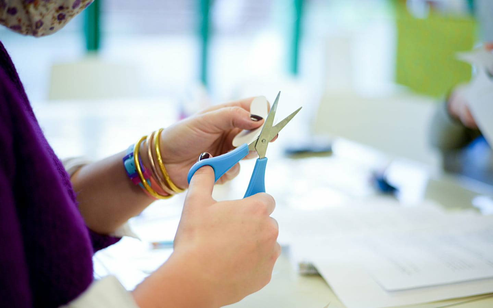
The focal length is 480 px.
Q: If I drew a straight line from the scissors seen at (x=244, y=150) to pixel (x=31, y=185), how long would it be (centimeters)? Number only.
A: 18.1
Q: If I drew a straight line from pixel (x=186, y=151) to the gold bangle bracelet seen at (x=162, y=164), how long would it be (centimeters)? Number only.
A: 2.9
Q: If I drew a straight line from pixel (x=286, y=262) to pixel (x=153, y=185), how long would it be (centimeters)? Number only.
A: 16.5
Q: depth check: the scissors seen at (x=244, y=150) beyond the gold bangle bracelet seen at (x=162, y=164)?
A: no
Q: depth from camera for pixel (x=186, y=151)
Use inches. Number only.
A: 20.3
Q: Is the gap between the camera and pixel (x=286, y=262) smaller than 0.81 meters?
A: yes
